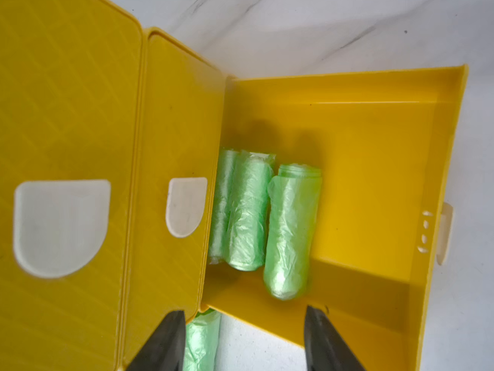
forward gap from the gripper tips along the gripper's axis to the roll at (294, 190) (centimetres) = 11
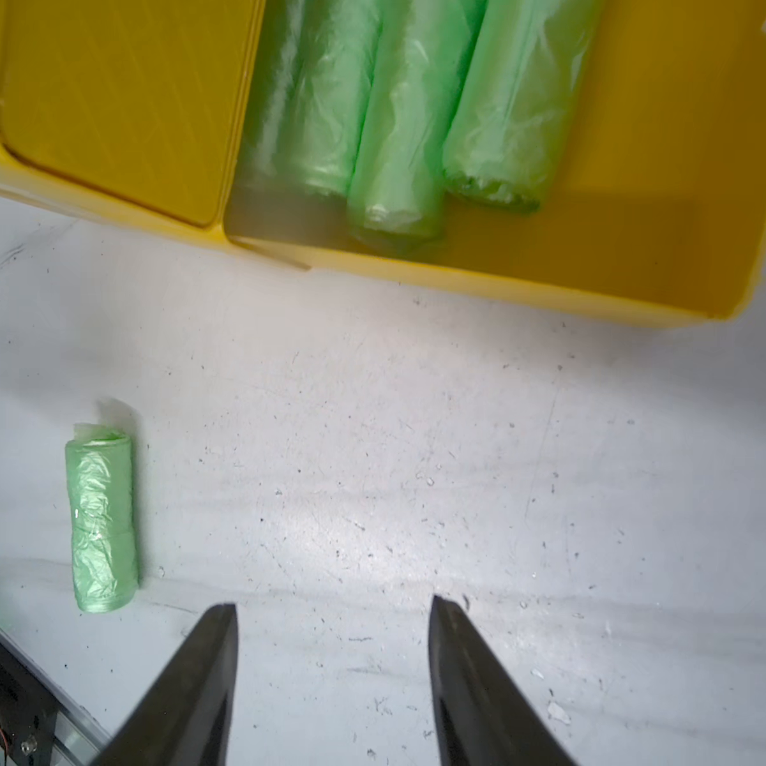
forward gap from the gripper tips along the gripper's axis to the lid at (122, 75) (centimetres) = 7
